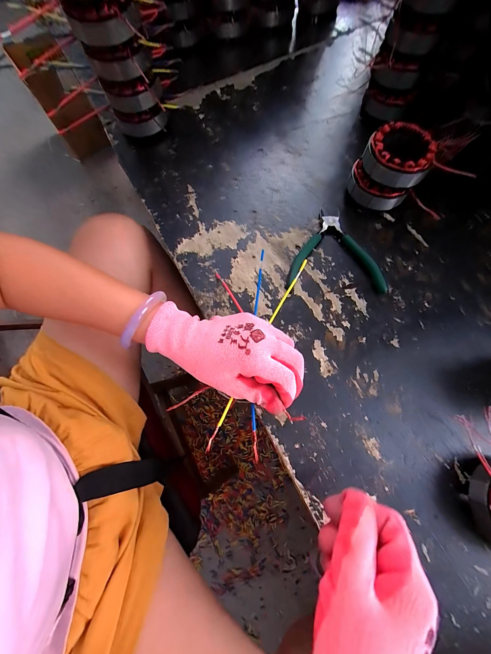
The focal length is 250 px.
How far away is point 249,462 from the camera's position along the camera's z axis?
76.6cm

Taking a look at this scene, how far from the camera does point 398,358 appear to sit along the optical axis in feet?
1.011

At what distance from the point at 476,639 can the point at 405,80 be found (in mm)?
707

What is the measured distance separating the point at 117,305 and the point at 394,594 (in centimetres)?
29.3

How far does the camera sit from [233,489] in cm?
74.7

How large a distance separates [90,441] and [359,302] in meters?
0.391

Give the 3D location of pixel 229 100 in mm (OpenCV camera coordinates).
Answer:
(-30, -419, 457)

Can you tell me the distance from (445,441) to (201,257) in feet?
1.233

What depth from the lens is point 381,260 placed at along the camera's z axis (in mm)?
353

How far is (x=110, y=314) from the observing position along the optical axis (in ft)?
0.789

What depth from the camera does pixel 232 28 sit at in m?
0.485

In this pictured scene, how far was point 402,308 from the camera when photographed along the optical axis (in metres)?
0.328

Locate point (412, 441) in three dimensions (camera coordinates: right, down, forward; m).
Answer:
(0.187, 0.129, 0.278)

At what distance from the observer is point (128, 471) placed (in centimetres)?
32.0

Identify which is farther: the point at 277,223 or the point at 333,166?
the point at 333,166

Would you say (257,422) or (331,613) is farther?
(257,422)

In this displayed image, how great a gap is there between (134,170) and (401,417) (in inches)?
21.47

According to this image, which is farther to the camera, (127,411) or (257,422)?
(257,422)

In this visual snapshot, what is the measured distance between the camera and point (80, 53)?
0.357m

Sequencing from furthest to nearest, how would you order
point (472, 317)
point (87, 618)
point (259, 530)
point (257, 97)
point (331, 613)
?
point (259, 530)
point (257, 97)
point (472, 317)
point (87, 618)
point (331, 613)

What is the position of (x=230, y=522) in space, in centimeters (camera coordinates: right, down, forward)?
(-4.5, 57.2, 72.6)

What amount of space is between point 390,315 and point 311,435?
18.5 cm

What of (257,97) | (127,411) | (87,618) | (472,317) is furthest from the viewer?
(257,97)
